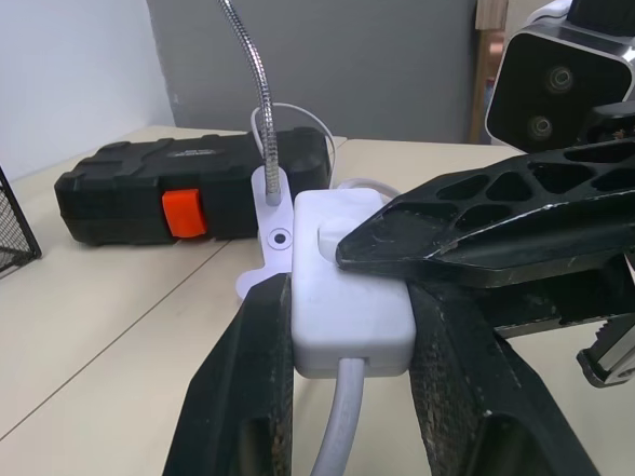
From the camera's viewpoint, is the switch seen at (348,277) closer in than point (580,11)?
Yes.
